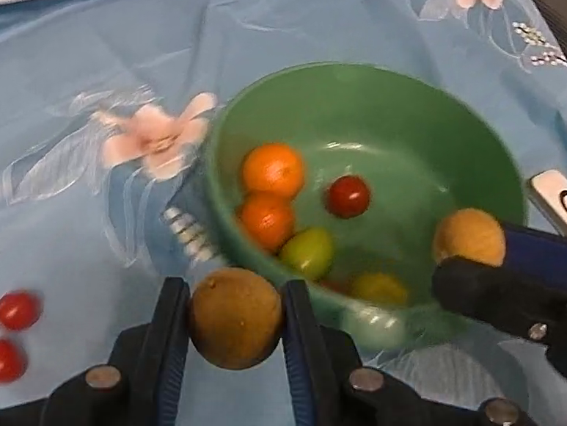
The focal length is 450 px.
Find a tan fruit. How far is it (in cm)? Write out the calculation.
Position in the image: (237, 311)
Opposite edges: (191, 319), (280, 319)
Span in the image = 280 − 191 = 89 px
True span ≈ 2.1 cm
Depth = focal length × true span / span in the image = 450 × 2.1 / 89 = 10.6 cm
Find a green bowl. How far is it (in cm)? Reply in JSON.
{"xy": [424, 152], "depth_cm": 33.8}
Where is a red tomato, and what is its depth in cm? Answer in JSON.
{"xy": [1, 360], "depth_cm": 21.9}
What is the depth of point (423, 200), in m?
0.33
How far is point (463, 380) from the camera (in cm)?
23.9
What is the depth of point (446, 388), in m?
0.23
